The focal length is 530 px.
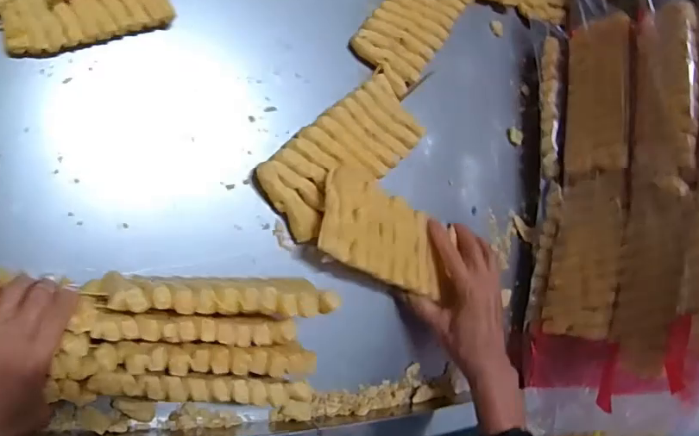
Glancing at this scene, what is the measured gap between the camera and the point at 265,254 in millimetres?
454

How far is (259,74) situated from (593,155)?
35.4 centimetres

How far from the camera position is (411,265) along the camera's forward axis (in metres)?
0.476

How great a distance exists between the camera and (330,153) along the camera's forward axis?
1.509 ft

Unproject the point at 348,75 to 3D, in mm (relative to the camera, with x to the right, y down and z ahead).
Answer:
(3, -134, 496)

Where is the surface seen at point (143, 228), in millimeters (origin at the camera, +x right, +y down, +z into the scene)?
(-164, 9, 403)

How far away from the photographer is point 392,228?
0.468 meters

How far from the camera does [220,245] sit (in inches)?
17.12

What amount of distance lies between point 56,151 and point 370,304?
1.023 ft

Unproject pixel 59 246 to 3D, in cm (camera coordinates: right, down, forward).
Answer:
(-22.4, 2.5, 37.1)

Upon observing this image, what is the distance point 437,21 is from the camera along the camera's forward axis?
1.748ft

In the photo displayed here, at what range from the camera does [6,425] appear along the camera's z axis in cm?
25.0

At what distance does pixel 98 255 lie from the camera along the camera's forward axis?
38.7cm

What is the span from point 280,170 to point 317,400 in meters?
0.207

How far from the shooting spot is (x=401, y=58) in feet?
1.665
